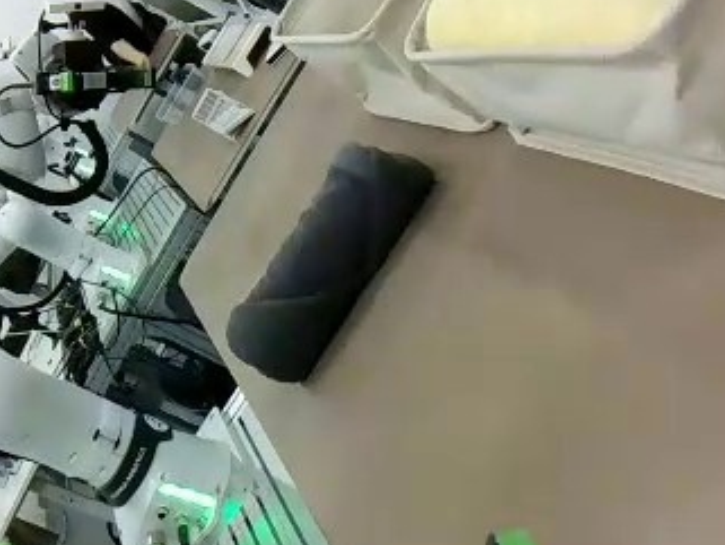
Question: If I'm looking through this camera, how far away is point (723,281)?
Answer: Close to 395 millimeters.

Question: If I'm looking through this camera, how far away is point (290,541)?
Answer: Close to 869 millimeters.

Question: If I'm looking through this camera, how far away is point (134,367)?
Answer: Close to 2177 millimeters.

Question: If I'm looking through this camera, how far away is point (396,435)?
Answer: Close to 556 millimeters.

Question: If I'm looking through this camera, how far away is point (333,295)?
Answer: Close to 674 millimeters.

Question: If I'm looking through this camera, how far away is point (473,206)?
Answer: Close to 621 millimeters.

